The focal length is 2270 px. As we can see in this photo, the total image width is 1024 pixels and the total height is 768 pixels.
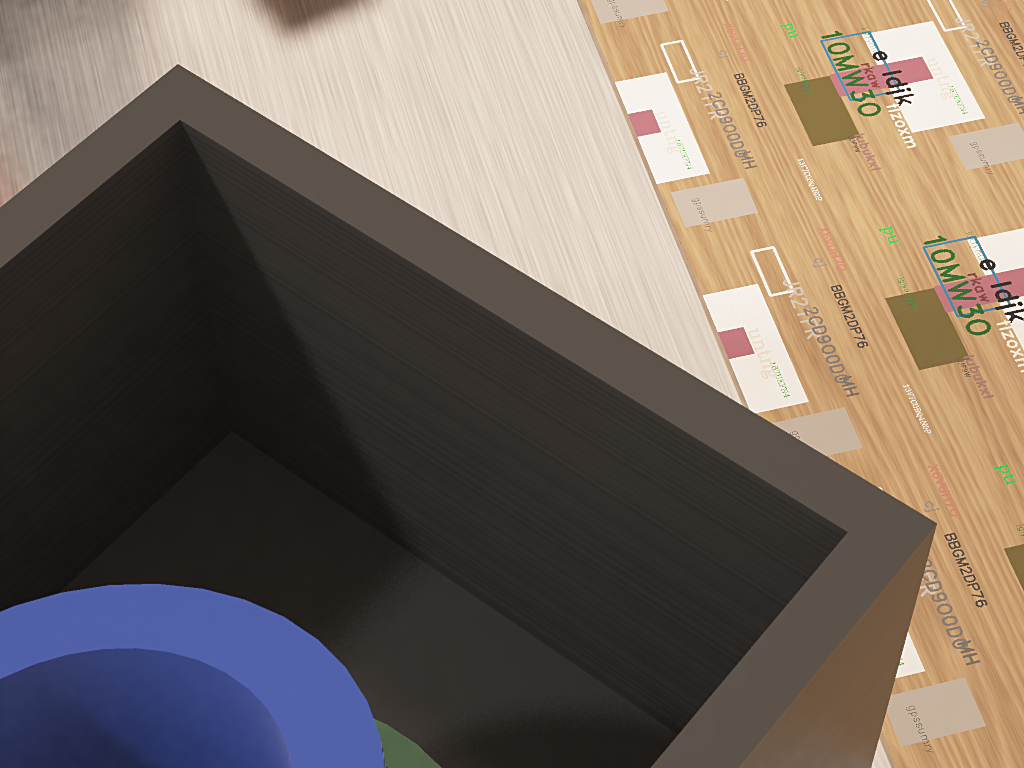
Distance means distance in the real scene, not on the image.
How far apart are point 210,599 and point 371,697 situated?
106 millimetres

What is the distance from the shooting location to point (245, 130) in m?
0.498

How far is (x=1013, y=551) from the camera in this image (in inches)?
63.72

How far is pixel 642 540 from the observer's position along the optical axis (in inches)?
19.24

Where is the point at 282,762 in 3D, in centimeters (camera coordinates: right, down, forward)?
(-4.4, 7.2, 43.4)

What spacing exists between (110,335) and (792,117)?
140.9 centimetres

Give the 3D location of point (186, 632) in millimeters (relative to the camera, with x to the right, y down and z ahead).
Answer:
(-63, 48, 442)

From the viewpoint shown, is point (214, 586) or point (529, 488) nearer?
point (529, 488)

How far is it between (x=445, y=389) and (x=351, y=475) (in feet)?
0.228

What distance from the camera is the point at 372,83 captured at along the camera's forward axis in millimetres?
675

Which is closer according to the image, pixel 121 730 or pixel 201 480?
pixel 121 730

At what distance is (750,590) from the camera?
473 millimetres

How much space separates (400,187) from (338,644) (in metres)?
0.154

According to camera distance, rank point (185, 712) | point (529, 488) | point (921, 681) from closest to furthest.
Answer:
point (185, 712)
point (529, 488)
point (921, 681)

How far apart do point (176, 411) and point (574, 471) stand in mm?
124

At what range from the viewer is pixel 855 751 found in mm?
489

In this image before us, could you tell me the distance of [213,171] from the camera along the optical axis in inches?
19.91

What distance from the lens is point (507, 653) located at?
55.3 centimetres

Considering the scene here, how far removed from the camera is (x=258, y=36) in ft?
2.253

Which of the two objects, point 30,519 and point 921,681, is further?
point 921,681

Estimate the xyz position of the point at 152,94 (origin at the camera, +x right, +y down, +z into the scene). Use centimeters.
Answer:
(-8.0, -6.4, 50.5)

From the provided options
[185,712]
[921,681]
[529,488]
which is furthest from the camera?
[921,681]
